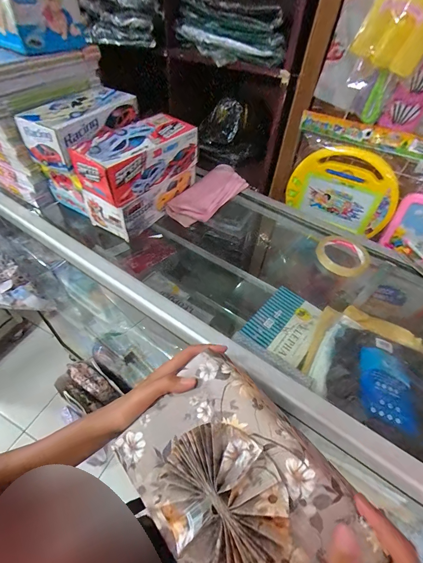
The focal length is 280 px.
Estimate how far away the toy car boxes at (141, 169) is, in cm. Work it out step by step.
Edges: (81, 193), (198, 151)
Real span ≈ 23.2 cm
Apparent span = √((198 − 81)² + (193 − 151)²) = 124 px
Depth = focal length × real span / apparent span = 280 × 23.2 / 124 = 52.4 cm
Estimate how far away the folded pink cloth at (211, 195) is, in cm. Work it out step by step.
Edges: (175, 221), (238, 174)
Real span ≈ 17.2 cm
Apparent span = √((238 − 175)² + (221 − 174)²) = 79 px
Depth = focal length × real span / apparent span = 280 × 17.2 / 79 = 61.0 cm
